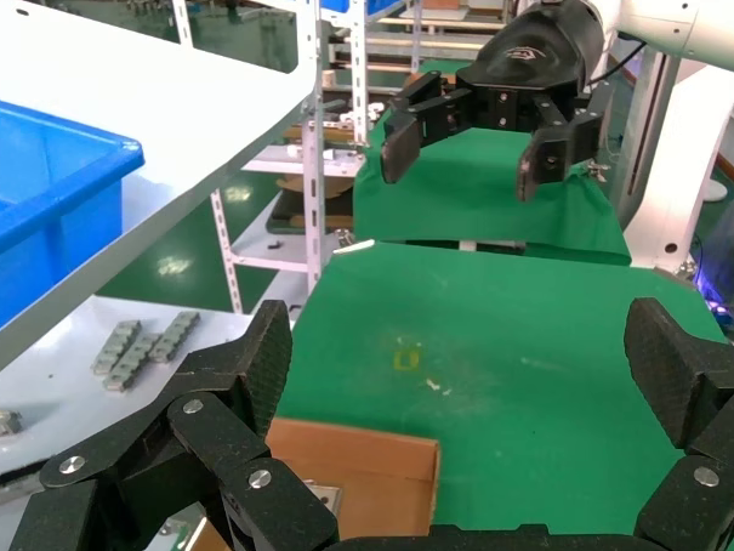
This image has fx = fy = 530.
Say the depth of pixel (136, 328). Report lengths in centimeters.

90.5 centimeters

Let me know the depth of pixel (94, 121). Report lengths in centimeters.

53.3 centimeters

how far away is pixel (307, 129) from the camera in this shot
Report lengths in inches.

29.1 inches

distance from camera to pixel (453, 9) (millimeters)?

3686 millimeters

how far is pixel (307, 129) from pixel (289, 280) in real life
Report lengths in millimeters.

1424 millimeters

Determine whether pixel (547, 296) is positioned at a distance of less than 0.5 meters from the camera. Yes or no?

No

